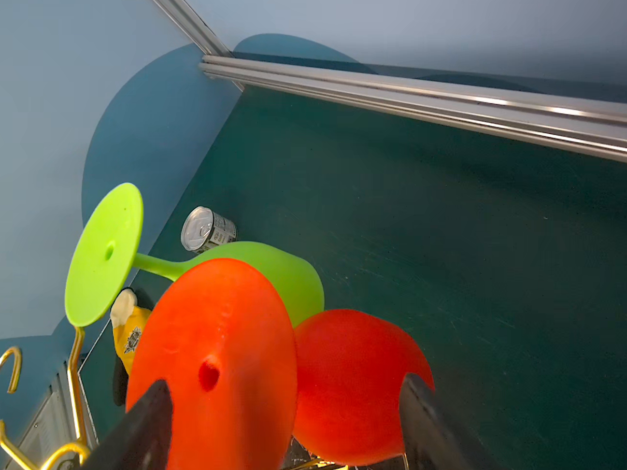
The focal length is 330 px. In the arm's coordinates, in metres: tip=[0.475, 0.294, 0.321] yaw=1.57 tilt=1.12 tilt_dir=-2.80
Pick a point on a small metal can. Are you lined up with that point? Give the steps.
Small metal can: at (209, 230)
Going straight down, the gripper lands at: (274, 393)
Offset right in the image ≈ -0.292 m
Offset up in the image ≈ 0.239 m
Image right, in the arm's axes = (cos(yaw), sin(yaw)) = (cos(1.57), sin(1.57)) = (0.001, 1.000)
Image up, in the arm's axes = (-sin(yaw), cos(yaw)) = (-1.000, 0.001)
Move = offset right × image right + offset up × image up = -0.292 × (0.001, 1.000) + 0.239 × (-1.000, 0.001) = (-0.239, -0.292) m
Goal = tip + move = (0.475, 0.294) + (-0.239, -0.292) = (0.236, 0.002) m
Distance to move = √((-0.239)² + (-0.292)²) = 0.377 m
Lined up (within 0.02 m)? 0.377 ≥ 0.02, so no
